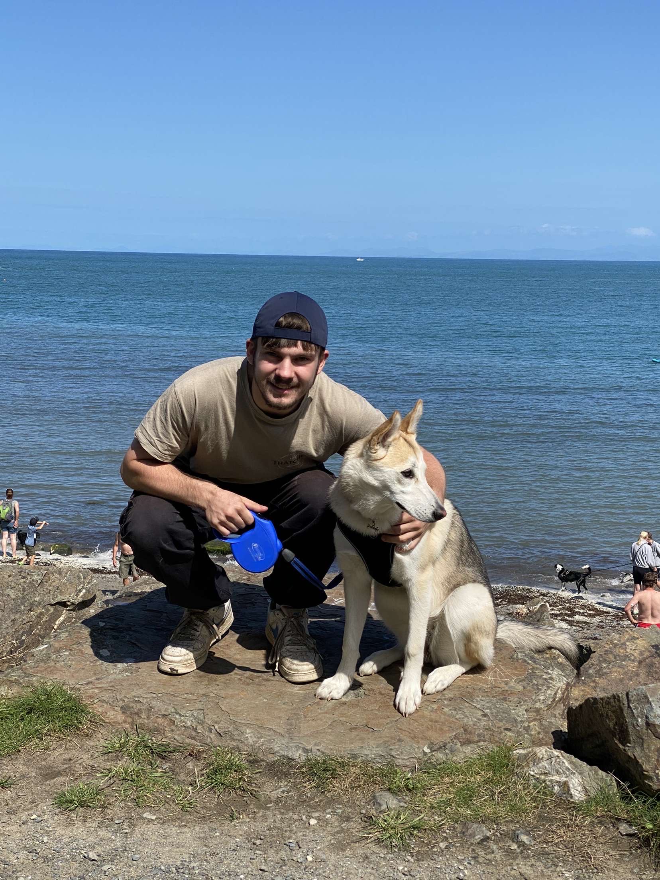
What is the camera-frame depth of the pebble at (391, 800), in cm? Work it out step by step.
Opposite edges: (373, 808), (406, 801)
True span across the line of sight ~ 15.6 cm
Span in pixels = sqrt((406 - 373)**2 + (808 - 801)**2) = 34 px
Focal length ~ 790 px
Depth = focal length * true span / span in pixels = 790 * 15.6 / 34 = 362.5 cm
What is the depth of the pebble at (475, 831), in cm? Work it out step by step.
Opposite edges: (461, 832), (490, 832)
True span across the line of sight ~ 13.3 cm
Span in pixels = 490 - 461 = 29 px
Depth = focal length * true span / span in pixels = 790 * 13.3 / 29 = 362.3 cm
